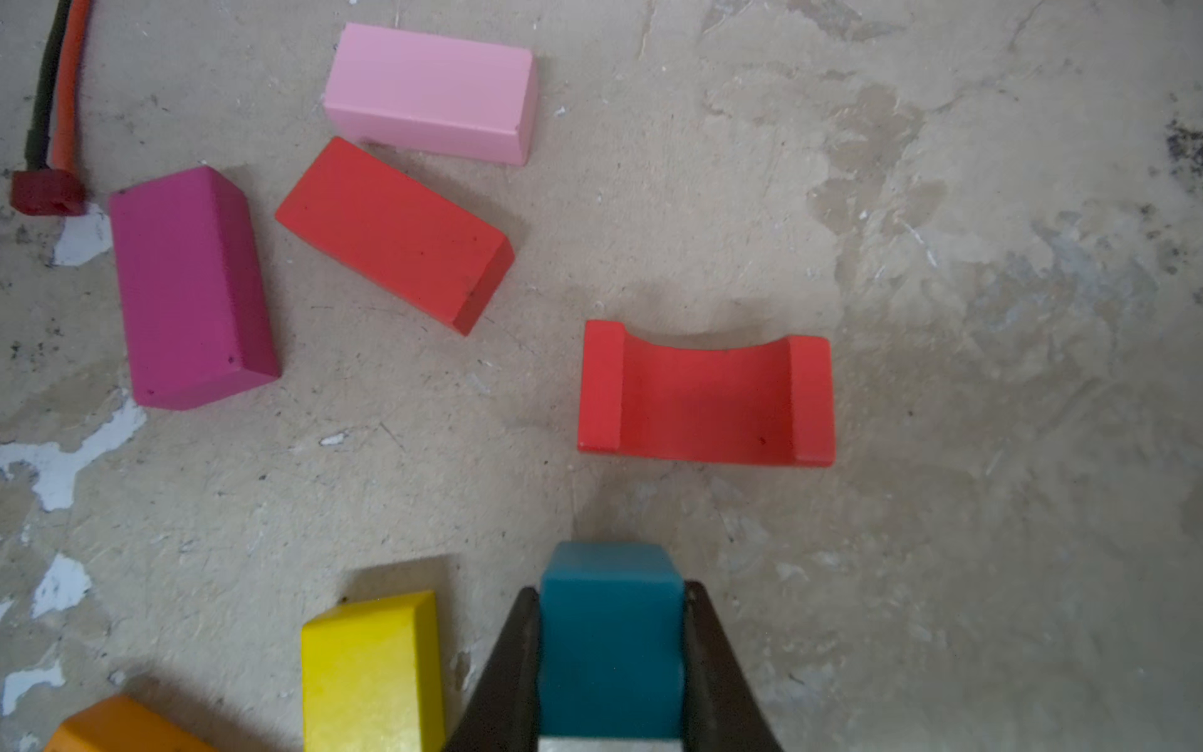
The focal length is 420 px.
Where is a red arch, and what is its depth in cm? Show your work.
Location: (707, 396)
Endpoints: (581, 386), (834, 405)
Span in pixels = √((834 − 581)² + (405 − 386)²) = 254 px
Physical span ≈ 6.0 cm
Distance = focal length × physical span ÷ span in pixels = 420 × 6.0 ÷ 254 = 9.9 cm
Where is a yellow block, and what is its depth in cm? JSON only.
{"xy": [371, 671], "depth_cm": 10.1}
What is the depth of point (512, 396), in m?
0.128
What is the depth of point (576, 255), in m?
0.136
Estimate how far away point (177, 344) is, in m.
0.113
